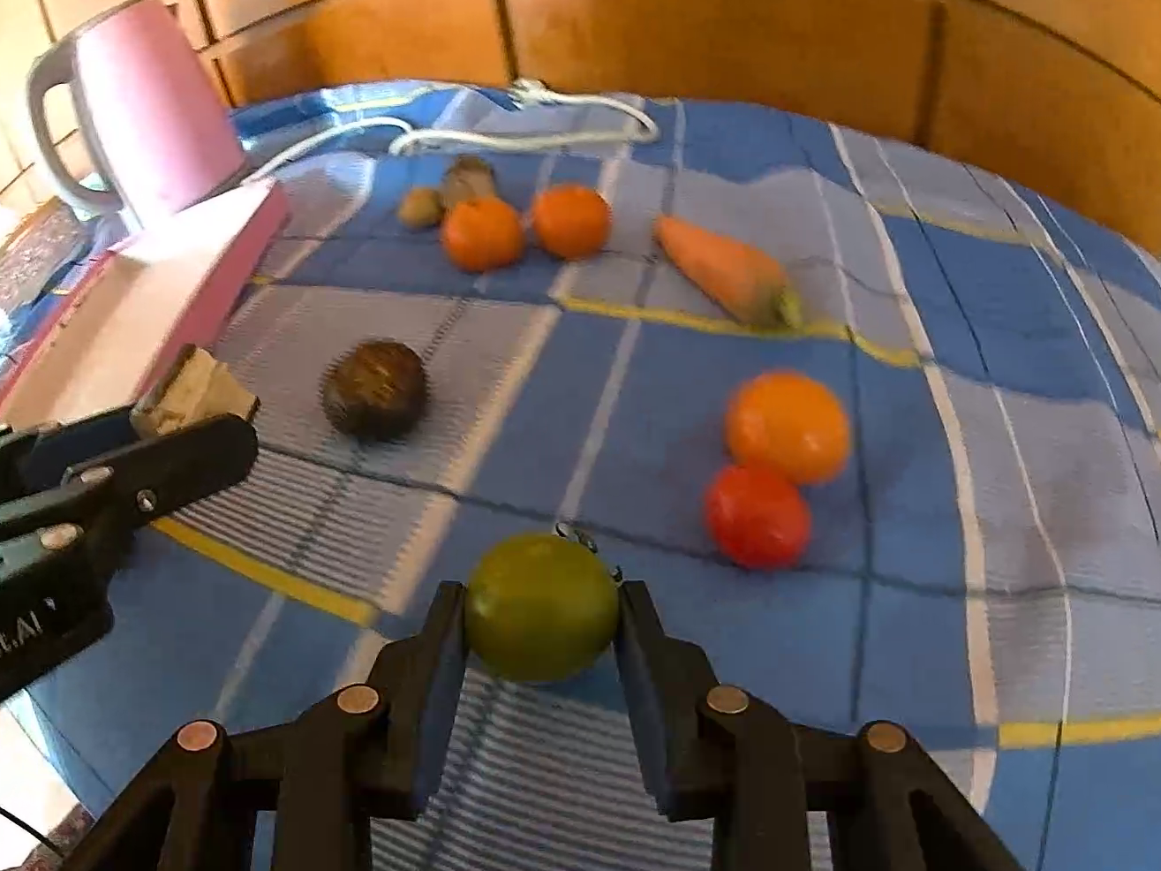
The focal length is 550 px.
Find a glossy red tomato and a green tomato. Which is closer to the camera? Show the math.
Glossy red tomato: pixel (755, 510), depth ≈ 13.4 cm
Green tomato: pixel (544, 605), depth ≈ 10.0 cm
Comparison: 10.0 < 13.4
Closer to the camera: green tomato
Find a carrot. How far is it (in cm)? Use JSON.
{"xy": [735, 274], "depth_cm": 20.2}
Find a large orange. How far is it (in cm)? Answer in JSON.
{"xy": [480, 234], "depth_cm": 24.4}
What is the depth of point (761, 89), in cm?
37.2
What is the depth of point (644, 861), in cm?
9.7
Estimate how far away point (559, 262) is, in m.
0.258
